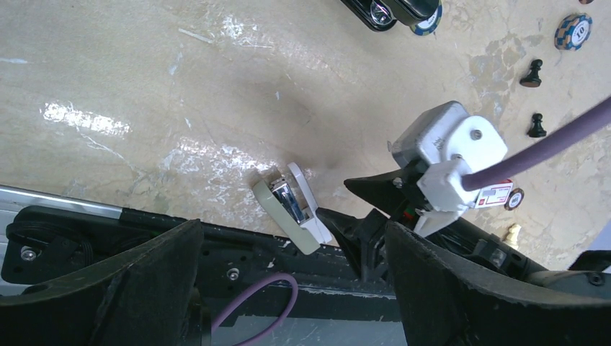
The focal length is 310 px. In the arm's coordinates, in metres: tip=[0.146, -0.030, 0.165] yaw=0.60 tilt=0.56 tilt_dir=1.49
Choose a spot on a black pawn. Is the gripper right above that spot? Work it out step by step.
Black pawn: pixel (531, 81)
Going straight down, the gripper lands at: (236, 134)
Error right in the image ≈ 0.366 m
Error up in the image ≈ 0.038 m
Image right, in the arm's axes = (cos(yaw), sin(yaw)) = (cos(0.60), sin(0.60)) = (0.825, 0.565)
Image up, in the arm's axes = (-sin(yaw), cos(yaw)) = (-0.565, 0.825)
Move = error right × image right + error up × image up = 0.366 × (0.825, 0.565) + 0.038 × (-0.565, 0.825) = (0.280, 0.238) m
New position = tip + move = (0.146, -0.030) + (0.280, 0.238) = (0.426, 0.208) m
Distance to move = √(0.280² + 0.238²) = 0.367 m
Lined up (within 0.02 m)? 0.367 ≥ 0.02, so no
